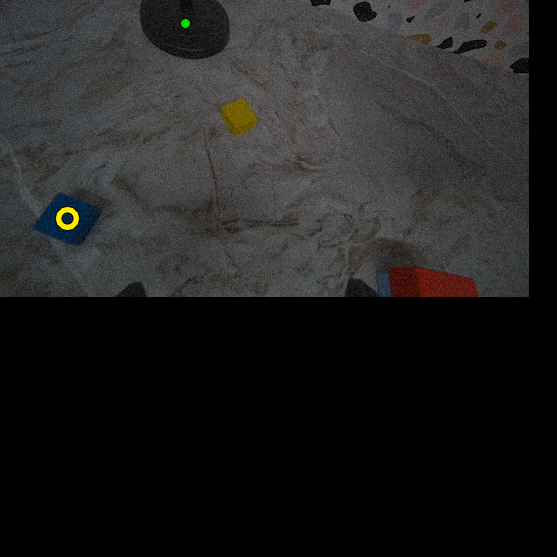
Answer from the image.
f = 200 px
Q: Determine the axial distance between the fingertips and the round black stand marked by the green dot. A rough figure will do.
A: Approximately 25 centimeters.
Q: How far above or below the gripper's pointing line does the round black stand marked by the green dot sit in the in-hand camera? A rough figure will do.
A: Roughly 14 centimeters up.
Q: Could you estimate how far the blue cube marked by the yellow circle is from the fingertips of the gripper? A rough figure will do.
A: About 15 centimeters straight-line.
